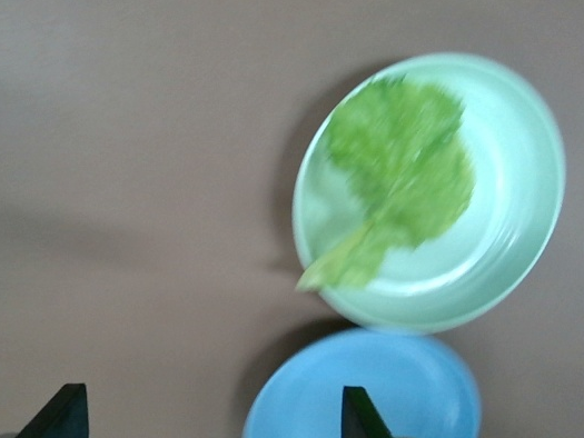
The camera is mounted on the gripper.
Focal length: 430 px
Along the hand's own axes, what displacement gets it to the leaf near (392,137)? 11.4 cm right, 12.6 cm up and 14.4 cm forward.
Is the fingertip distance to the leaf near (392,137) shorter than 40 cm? Yep.
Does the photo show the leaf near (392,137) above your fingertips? Yep.
